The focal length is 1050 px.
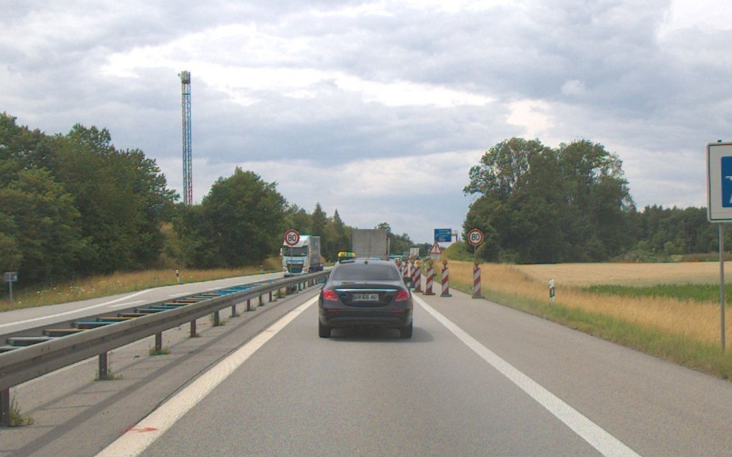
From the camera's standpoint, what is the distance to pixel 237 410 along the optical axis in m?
10.4

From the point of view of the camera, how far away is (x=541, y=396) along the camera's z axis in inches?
456

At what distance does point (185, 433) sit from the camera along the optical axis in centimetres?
895

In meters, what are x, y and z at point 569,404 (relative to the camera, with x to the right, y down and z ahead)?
(2.12, 1.74, 10.90)

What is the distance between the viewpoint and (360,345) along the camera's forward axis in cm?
1830

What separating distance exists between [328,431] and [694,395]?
4.81 m

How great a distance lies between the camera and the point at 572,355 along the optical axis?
1649 centimetres

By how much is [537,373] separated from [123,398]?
5.52 meters

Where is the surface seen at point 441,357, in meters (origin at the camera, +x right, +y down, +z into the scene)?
(1.16, 1.88, 16.04)

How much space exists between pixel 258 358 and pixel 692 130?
7989 millimetres

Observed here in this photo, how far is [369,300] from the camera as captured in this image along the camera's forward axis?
1886 centimetres

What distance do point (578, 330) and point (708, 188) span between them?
213 inches

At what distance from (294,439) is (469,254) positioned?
43.3 m

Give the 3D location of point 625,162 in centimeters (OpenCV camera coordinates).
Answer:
(437, -106, 1770)

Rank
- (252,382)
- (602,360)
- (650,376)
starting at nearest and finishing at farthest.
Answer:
(252,382) < (650,376) < (602,360)

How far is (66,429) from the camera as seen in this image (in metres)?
9.37

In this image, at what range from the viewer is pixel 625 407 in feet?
35.2

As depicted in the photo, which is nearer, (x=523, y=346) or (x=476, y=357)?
(x=476, y=357)

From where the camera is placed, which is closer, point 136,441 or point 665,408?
point 136,441

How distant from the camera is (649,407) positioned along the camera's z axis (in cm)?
1072

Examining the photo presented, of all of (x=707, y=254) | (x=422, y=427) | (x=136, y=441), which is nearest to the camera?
(x=136, y=441)

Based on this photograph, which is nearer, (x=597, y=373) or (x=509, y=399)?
(x=509, y=399)

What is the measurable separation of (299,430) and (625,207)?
10.1 meters
